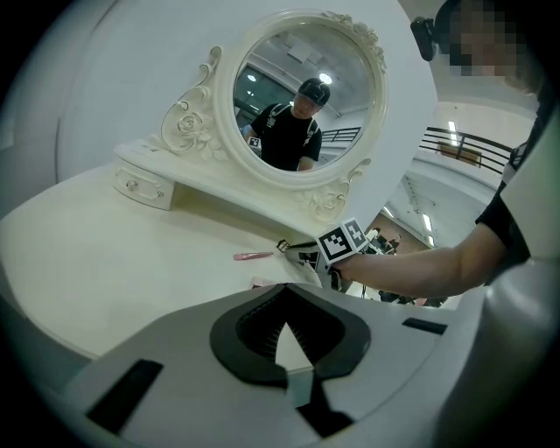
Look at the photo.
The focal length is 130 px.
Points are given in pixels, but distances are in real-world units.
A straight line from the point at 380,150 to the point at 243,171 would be 0.53 m long.
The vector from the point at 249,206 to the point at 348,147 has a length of 0.43 m.
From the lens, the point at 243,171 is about 0.36 m away.
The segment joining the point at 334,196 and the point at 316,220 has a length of 0.12 m.
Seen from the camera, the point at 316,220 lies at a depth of 0.51 m.
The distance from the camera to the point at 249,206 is 0.31 m.
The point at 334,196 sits 0.48 m from the camera.
